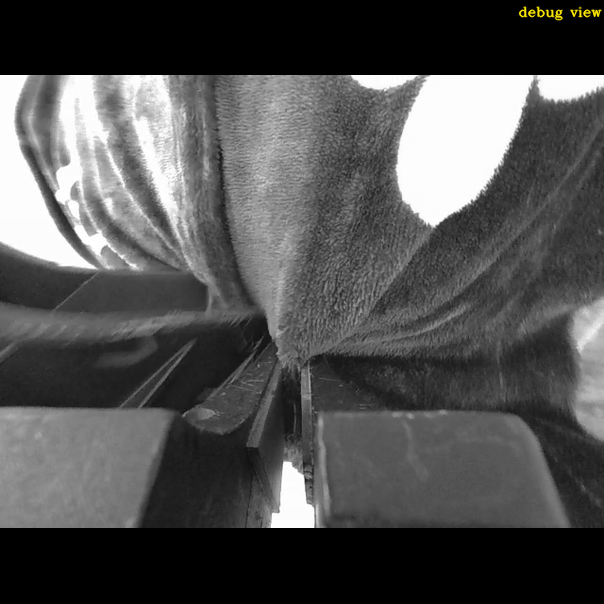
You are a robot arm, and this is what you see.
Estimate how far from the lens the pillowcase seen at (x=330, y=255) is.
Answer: ~4.0 inches
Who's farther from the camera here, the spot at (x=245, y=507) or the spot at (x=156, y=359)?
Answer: the spot at (x=156, y=359)
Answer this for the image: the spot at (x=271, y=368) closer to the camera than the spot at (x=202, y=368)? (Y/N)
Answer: Y
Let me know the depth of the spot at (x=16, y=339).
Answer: ~4.3 inches
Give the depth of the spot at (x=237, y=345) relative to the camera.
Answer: ~5.7 inches
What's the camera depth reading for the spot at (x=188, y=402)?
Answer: ~5.3 inches
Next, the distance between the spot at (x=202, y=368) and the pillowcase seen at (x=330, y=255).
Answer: ~2.7 inches
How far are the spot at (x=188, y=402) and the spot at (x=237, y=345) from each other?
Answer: ~1.1 inches
